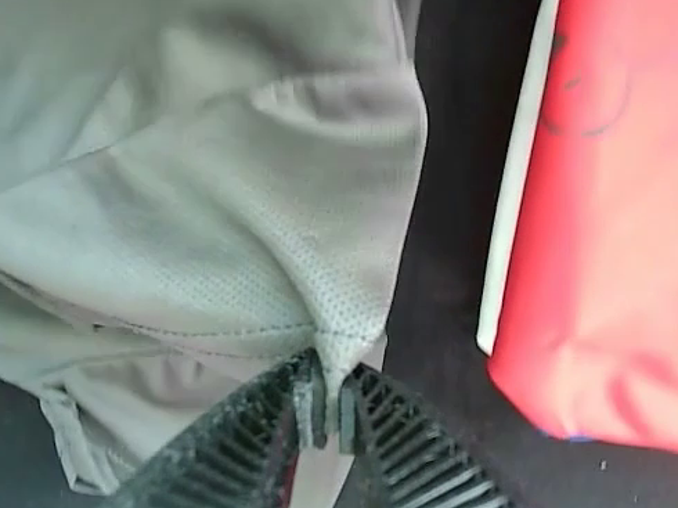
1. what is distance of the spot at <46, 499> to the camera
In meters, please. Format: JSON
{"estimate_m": 0.25}
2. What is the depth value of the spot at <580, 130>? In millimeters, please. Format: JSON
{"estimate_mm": 172}
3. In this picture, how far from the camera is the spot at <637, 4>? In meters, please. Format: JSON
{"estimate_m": 0.17}
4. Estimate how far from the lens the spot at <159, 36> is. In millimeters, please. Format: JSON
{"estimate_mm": 197}
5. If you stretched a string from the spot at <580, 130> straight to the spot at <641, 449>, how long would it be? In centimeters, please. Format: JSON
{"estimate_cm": 15}
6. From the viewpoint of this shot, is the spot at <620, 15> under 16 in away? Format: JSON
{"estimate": true}
